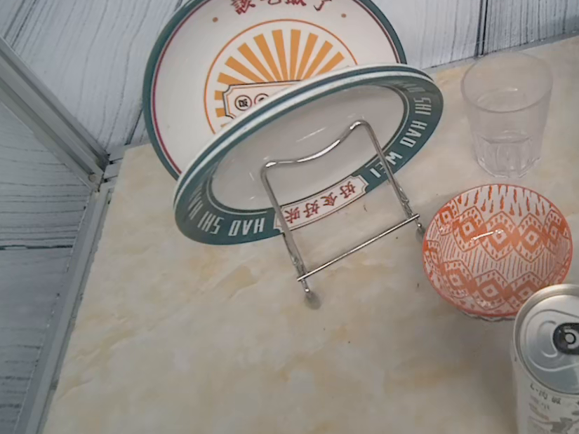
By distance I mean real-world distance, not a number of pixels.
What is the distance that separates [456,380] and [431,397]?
0.022 meters

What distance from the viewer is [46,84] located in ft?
2.041

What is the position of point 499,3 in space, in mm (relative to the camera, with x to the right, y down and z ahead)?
(246, -242, 517)

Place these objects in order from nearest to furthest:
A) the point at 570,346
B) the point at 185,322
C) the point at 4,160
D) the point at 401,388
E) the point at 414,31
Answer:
the point at 570,346 < the point at 401,388 < the point at 185,322 < the point at 414,31 < the point at 4,160

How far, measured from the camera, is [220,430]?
39.4 centimetres

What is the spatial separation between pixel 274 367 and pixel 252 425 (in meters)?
0.042

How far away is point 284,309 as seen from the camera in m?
0.434

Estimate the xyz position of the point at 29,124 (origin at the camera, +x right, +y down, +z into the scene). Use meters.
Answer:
(-0.254, -0.092, 0.620)

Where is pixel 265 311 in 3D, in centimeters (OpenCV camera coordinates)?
(-1.5, 7.8, 44.0)

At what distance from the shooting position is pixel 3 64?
586 millimetres

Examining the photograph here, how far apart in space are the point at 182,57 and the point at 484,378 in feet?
0.983

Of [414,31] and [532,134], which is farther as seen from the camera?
[414,31]

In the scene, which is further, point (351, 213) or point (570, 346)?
point (351, 213)

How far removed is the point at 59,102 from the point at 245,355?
1.210 feet

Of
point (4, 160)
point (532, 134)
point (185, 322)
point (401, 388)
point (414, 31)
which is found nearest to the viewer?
point (401, 388)

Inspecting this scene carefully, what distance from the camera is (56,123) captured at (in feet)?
2.077

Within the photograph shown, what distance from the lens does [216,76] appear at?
0.377 meters

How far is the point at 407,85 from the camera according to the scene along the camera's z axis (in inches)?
11.98

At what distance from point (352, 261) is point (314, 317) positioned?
5.8 cm

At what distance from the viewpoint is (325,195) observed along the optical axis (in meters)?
0.431

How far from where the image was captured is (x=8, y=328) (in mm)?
536

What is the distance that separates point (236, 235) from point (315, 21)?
166 millimetres

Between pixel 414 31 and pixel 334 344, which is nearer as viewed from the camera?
pixel 334 344
